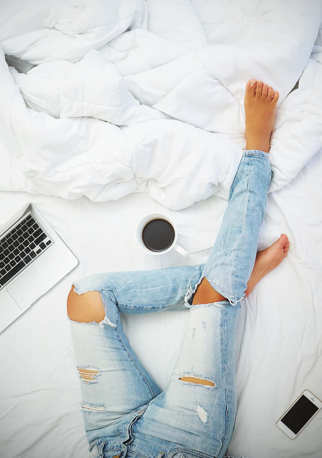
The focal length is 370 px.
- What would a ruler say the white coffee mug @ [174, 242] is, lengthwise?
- The overall length of the white coffee mug @ [174, 242] works out to 14 centimetres.
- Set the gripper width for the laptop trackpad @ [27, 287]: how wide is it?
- To fit around the laptop trackpad @ [27, 287], the fingers should spread 10 centimetres.
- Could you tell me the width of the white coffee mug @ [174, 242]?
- To grasp the white coffee mug @ [174, 242], the gripper must open about 10 centimetres.
